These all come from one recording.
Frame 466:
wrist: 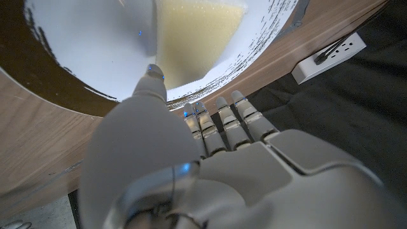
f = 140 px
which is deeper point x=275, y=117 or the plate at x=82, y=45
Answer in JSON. {"answer": "point x=275, y=117"}
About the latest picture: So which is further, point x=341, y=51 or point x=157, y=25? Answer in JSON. {"answer": "point x=341, y=51"}
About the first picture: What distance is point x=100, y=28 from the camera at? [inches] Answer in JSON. {"answer_in": 4.1}
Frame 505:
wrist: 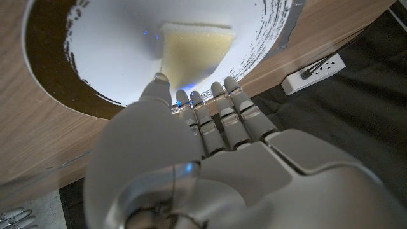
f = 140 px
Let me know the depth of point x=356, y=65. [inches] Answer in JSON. {"answer_in": 17.1}
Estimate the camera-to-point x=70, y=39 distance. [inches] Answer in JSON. {"answer_in": 4.0}
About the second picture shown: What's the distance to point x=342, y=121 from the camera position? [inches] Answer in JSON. {"answer_in": 17.3}
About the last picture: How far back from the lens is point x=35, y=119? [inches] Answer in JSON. {"answer_in": 6.8}
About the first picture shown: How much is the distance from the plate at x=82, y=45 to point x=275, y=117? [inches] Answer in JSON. {"answer_in": 19.5}
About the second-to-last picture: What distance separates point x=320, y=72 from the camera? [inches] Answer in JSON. {"answer_in": 16.2}
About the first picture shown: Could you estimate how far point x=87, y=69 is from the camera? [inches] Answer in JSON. {"answer_in": 5.0}
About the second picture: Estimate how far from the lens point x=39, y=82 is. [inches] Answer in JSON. {"answer_in": 4.4}
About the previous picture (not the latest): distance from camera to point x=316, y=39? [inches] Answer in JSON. {"answer_in": 12.2}
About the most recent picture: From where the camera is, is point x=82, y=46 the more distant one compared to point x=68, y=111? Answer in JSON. {"answer": false}
